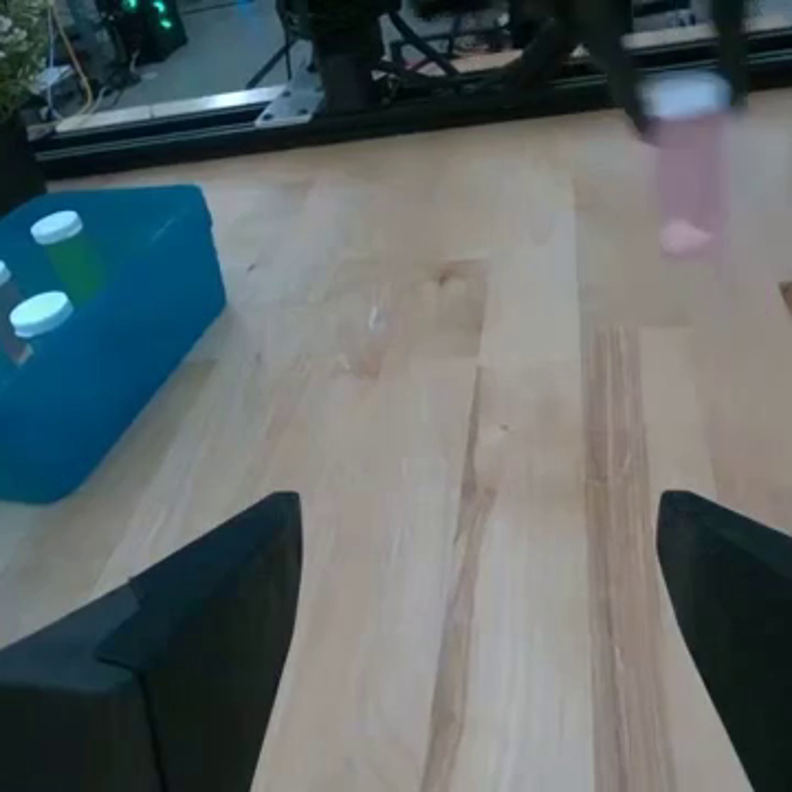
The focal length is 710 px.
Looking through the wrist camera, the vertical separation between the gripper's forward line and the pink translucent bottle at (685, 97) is 2.8 inches up.
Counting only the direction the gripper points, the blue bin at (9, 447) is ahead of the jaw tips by 6.5 inches.
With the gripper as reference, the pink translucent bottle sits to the right.
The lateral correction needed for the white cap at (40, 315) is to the left.
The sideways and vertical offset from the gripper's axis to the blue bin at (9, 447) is 6.9 inches left and 2.3 inches down.
